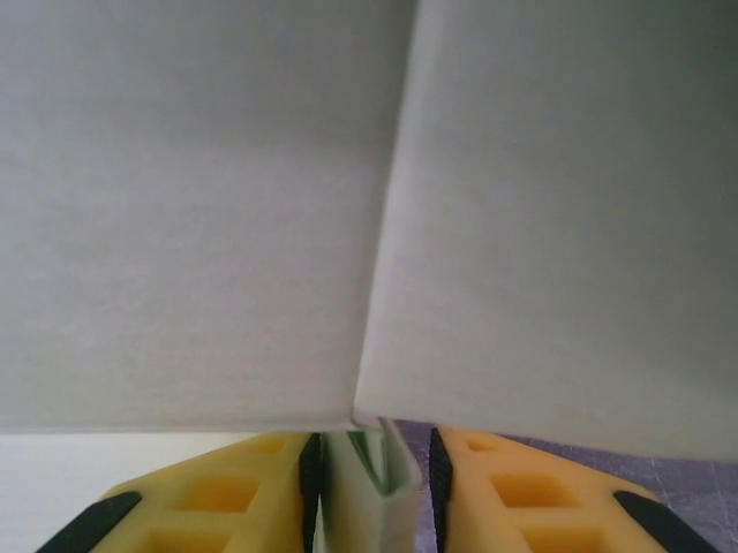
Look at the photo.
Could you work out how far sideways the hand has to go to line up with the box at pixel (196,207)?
Left 0.8 inches

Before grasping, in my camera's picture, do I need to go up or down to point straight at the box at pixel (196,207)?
Up

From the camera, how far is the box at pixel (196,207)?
2.1 inches

